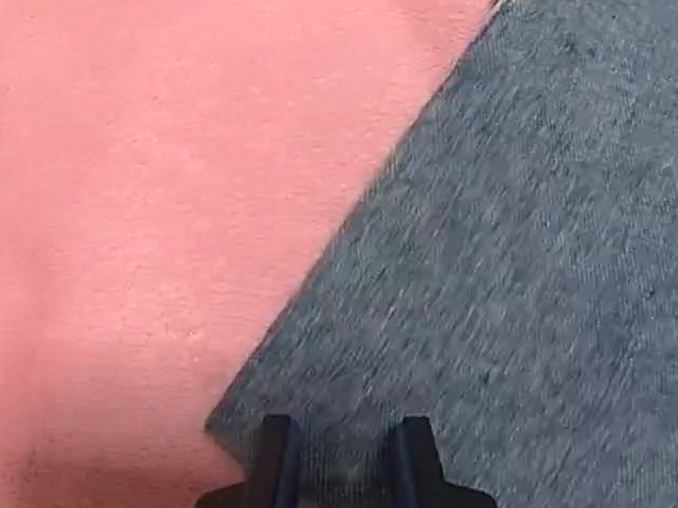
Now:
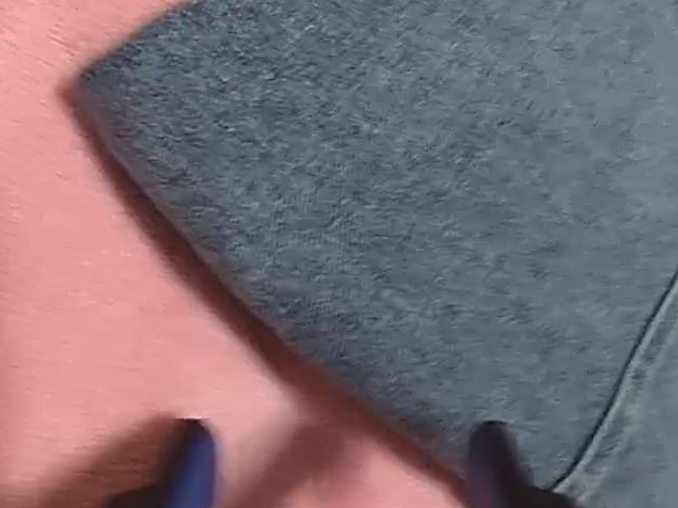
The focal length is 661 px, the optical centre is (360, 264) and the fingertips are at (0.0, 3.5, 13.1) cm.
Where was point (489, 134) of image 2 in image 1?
[639, 315]
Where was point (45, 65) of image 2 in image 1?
[187, 417]
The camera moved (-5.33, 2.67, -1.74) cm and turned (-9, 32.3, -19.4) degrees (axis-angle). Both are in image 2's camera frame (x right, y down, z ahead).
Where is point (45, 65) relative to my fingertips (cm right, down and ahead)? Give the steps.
In image 1: (187, 417)
Lens distortion: noticeable, but triangulation still works here
Corrected for the turn = (187, 417) rotated by (9, -32.3, 19.4) degrees = (-377, 178)
Disparity in x = -377 - 45 = -422 px
Pixels from centre = -377 - 360 = -737 px
Depth = (focal length * move right - pixels from centre * move ahead) / disparity = (661 * (-5.33) - (-737) * (-1.74)) / (-422) = (-3523.13 - 1282.38) / (-422) = -4805.51 / (-422) = 11.4 cm
Right of the camera ~ -6.2 cm
Down from the camera ~ -3.9 cm
Offset = (right, down, depth) - fingertips = (-6.2, -3.9, 11.4) - (0.0, 3.5, 13.1) = (-6.2, -7.4, -1.7) cm
Between the fingers? no
